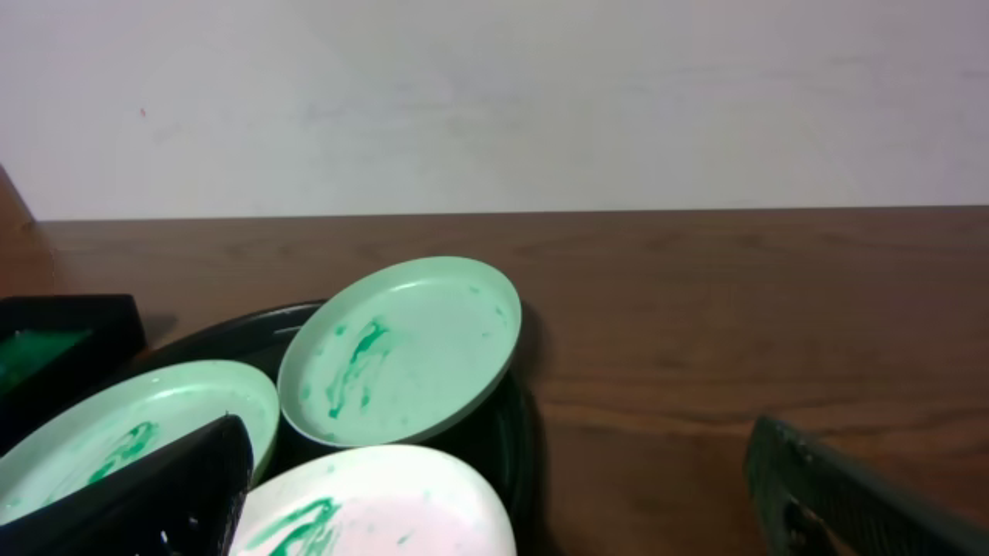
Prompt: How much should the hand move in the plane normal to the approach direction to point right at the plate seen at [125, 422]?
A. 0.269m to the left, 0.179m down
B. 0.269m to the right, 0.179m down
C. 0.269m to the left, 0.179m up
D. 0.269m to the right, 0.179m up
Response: A.

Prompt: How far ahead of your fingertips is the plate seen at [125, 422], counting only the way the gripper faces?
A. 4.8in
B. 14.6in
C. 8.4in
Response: C.

